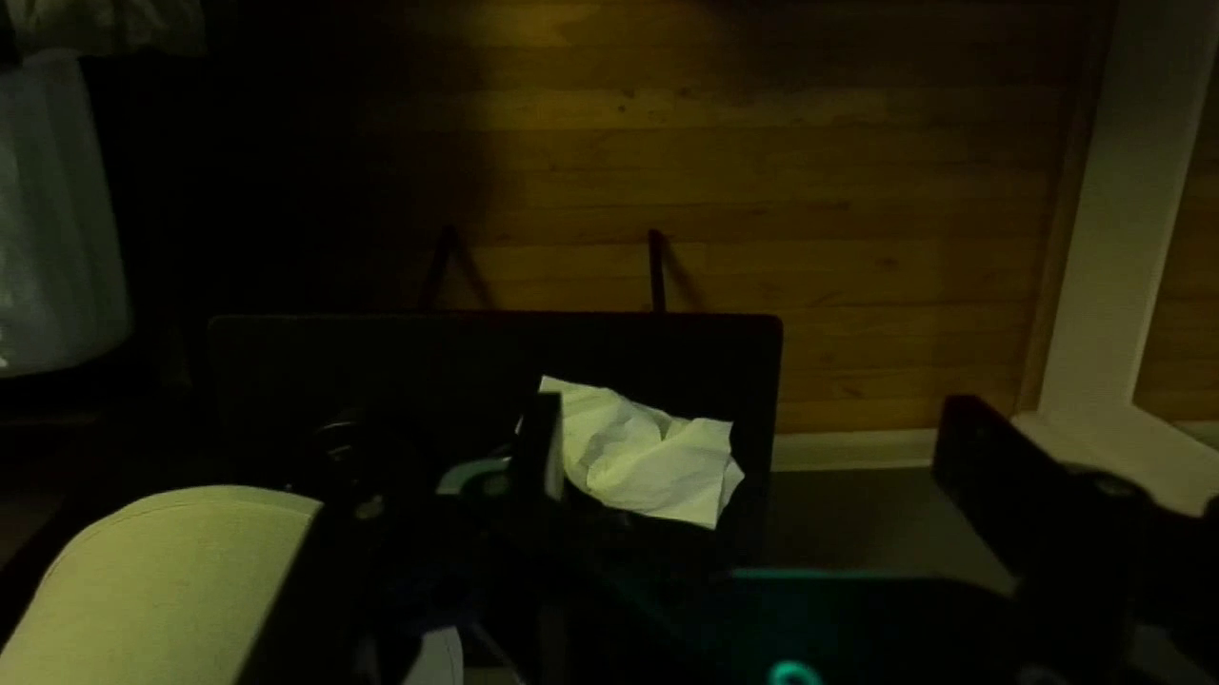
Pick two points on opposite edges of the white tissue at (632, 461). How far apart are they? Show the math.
Physical span ≈ 9.5 cm
Edge pixels: (620, 508), (648, 407)
Span in pixels = sqrt((648 - 620)^2 + (508 - 407)^2) = 105 px
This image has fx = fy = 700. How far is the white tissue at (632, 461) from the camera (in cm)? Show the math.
Depth = focal length * physical span / span in pixels = 700 * 9.5 / 105 = 63.3 cm
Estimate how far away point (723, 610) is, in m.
0.081
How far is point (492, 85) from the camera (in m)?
1.187
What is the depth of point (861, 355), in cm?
142.0
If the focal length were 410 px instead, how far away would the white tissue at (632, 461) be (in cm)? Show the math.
Depth = focal length * physical span / span in pixels = 410 * 9.5 / 105 = 37.1 cm
